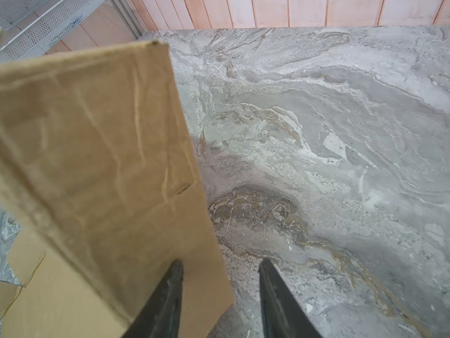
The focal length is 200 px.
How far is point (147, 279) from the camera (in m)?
0.089
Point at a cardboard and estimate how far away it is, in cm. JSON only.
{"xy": [71, 139], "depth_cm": 5.8}
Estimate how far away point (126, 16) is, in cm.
67.4
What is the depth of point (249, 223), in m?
0.227
